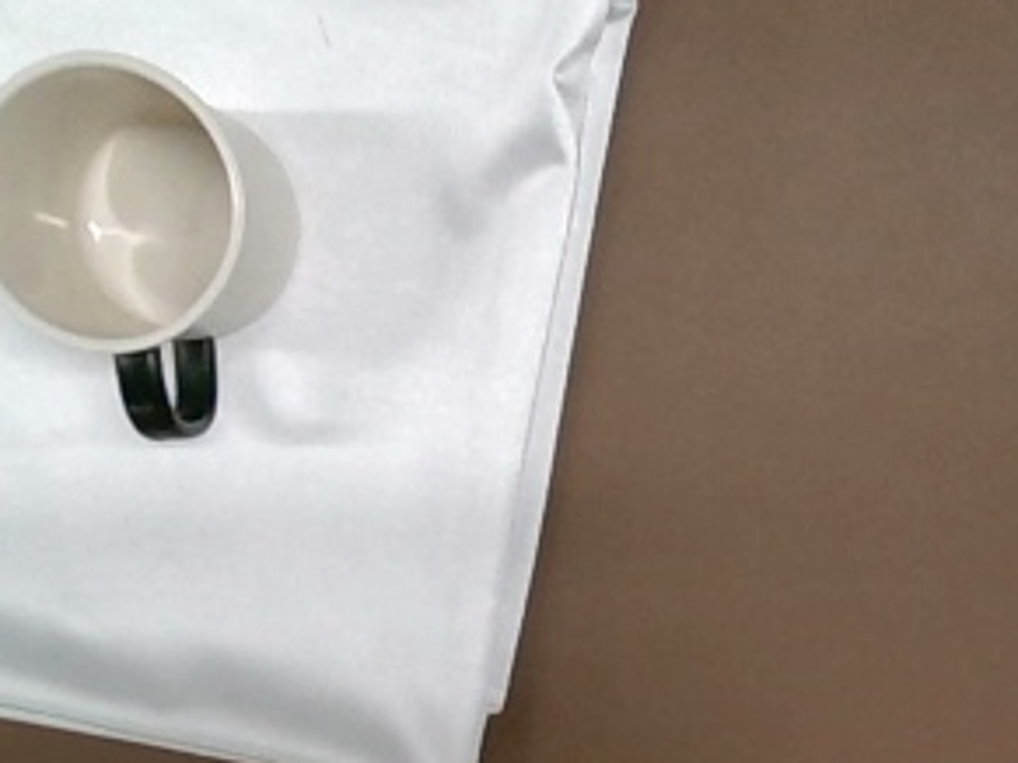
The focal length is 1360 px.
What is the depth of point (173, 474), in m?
0.531
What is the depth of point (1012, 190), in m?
0.516
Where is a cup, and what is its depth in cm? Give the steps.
Pixel: (131, 215)
Edges: (38, 323), (238, 123)
Apparent span = sqrt((238 - 38)^2 + (323 - 123)^2) = 283 px
Actual span ≈ 9.9 cm
Depth = focal length * actual span / apparent span = 1360 * 9.9 / 283 = 47.6 cm
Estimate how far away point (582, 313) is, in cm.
52.4
